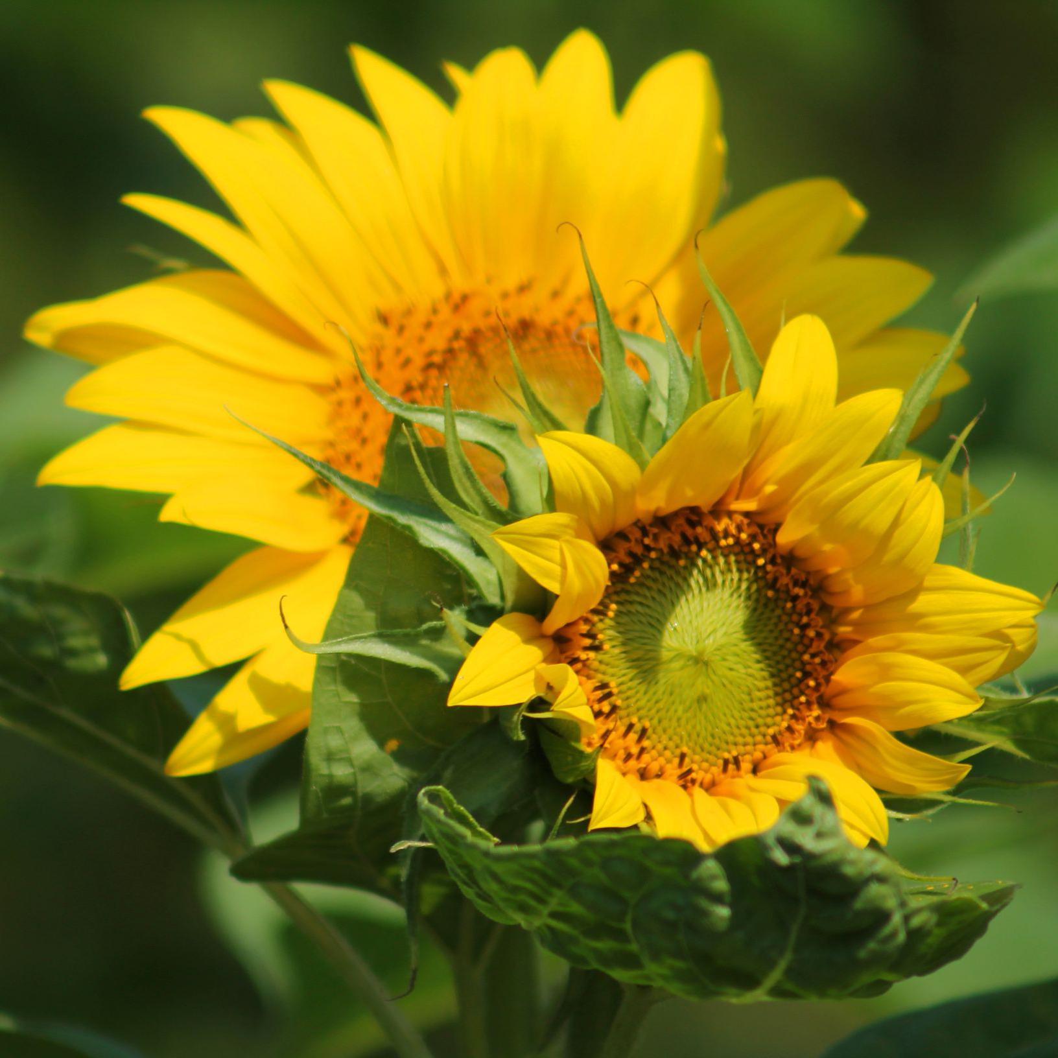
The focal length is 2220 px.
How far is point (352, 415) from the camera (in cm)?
50.6
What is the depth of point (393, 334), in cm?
51.6
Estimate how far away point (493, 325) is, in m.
0.519
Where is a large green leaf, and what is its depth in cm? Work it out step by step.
Location: (719, 907)
Opposite edges: (448, 869), (982, 932)
Size in the image = √((982 − 448)² + (932 − 869)²) = 538 px
Real size ≈ 8.9 cm
Distance from the camera = focal length × real size / size in the image = 2220 × 8.9 / 538 = 36.7 cm
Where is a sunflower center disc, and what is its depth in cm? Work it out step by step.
Location: (699, 649)
Opposite edges: (689, 783), (712, 514)
Size in the image = √((712 − 689)² + (783 − 514)²) = 270 px
Real size ≈ 5.2 cm
Distance from the camera = focal length × real size / size in the image = 2220 × 5.2 / 270 = 42.8 cm
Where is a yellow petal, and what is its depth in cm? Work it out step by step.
Location: (195, 323)
Opposite edges: (38, 312), (330, 359)
Size in the image = √((330 − 38)² + (359 − 312)²) = 296 px
Real size ≈ 6.6 cm
Distance from the camera = focal length × real size / size in the image = 2220 × 6.6 / 296 = 49.5 cm
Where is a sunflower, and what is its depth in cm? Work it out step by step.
Location: (420, 316)
Opposite edges: (45, 481), (833, 183)
Size in the image = √((833 − 45)² + (481 − 183)²) = 842 px
Real size ≈ 19.2 cm
Distance from the camera = focal length × real size / size in the image = 2220 × 19.2 / 842 = 50.6 cm
